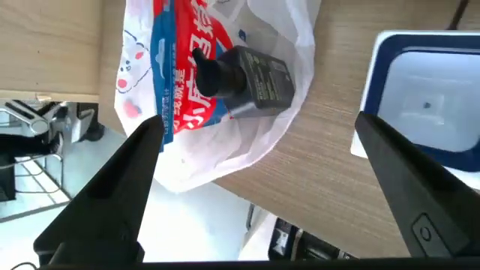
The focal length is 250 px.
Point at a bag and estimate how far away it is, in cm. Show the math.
Pixel: (215, 143)
Opposite edges: (115, 96), (305, 96)
Size in pixels = 305 - 115 = 190 px
Actual size: about 23.2 cm
Distance = focal length * actual size / size in pixels = 250 * 23.2 / 190 = 30.5 cm
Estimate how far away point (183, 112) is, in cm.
24.9
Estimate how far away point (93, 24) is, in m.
0.53
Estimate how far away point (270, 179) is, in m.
0.31
